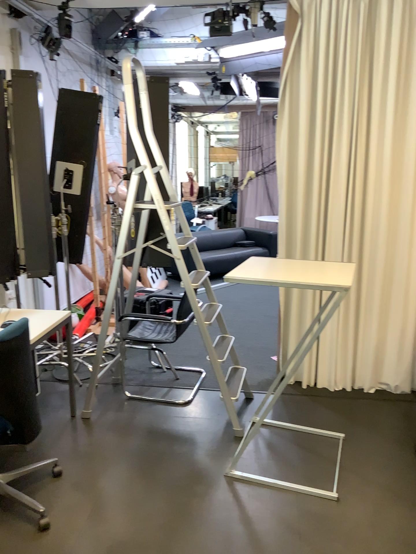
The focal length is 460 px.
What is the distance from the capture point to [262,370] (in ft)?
12.8

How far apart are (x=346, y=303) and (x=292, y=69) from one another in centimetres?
164

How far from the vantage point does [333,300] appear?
7.09ft

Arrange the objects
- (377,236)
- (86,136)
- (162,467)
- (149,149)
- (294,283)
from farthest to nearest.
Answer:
(86,136) > (377,236) > (149,149) > (162,467) > (294,283)

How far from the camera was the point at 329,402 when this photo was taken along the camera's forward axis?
323 cm

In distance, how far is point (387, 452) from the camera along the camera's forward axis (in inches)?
105

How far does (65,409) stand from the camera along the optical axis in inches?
124

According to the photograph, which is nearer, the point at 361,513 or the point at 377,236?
the point at 361,513

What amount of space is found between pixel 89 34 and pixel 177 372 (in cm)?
297

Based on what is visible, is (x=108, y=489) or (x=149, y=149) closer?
(x=108, y=489)

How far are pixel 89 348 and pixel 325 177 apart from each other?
2.36 meters

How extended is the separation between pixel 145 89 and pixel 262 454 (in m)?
2.35

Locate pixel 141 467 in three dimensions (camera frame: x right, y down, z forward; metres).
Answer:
(-0.36, 1.08, 2.53)

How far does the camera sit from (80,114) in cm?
351

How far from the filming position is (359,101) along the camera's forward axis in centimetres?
301

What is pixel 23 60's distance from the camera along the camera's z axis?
12.3 ft

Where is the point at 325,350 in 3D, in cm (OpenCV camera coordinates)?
(87, 59, 339)

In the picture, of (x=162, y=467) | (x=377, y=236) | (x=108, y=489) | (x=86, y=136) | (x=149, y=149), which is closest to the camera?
(x=108, y=489)

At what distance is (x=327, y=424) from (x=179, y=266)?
138cm

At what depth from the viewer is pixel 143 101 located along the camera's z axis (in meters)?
2.91

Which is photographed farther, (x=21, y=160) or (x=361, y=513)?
(x=21, y=160)

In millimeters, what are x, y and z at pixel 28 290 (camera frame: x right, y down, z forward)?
(-1217, 130, 3135)

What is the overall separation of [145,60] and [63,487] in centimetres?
254
